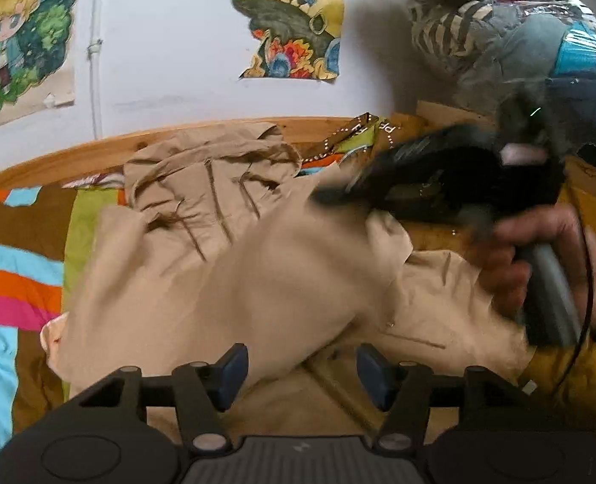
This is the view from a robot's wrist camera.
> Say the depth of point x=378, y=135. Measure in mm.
Depth: 609 mm.
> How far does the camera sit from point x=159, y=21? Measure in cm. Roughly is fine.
I'd say 48 cm.
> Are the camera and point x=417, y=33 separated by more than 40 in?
no
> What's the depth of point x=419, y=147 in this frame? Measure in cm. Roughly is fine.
Depth: 17 cm.
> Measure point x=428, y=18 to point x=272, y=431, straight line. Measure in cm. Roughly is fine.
That's roughly 78 cm.
